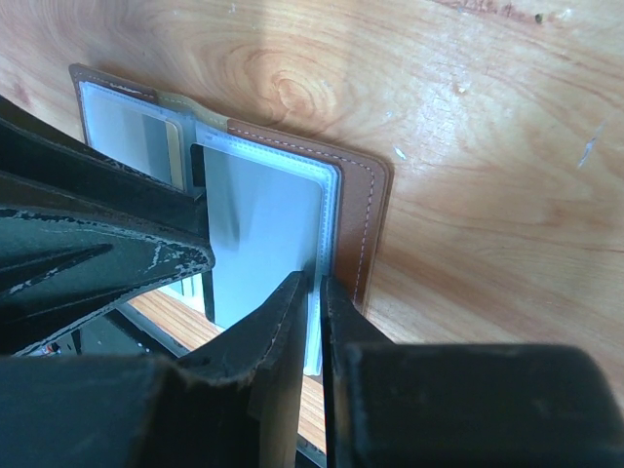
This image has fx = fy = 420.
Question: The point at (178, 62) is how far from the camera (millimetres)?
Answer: 157 millimetres

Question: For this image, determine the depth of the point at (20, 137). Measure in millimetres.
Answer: 132 millimetres

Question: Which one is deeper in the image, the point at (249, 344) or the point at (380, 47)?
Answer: the point at (380, 47)

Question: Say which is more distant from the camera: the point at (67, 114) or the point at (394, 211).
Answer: the point at (67, 114)

